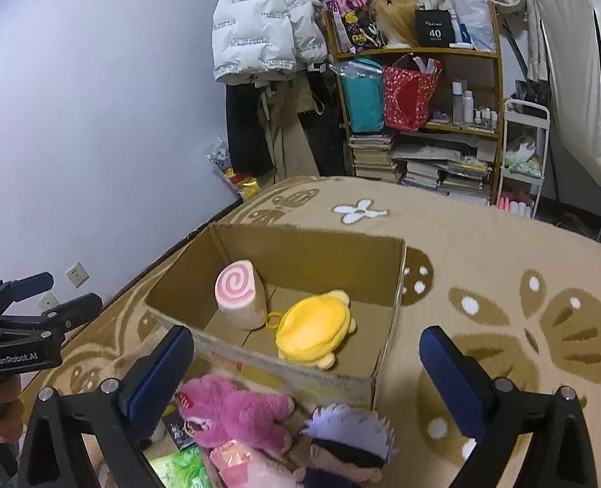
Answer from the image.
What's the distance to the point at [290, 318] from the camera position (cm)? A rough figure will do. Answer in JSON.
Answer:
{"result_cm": 29}
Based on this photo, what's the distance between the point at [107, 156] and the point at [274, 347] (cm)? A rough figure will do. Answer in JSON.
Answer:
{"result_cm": 109}
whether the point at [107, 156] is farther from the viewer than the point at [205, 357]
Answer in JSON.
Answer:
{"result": true}
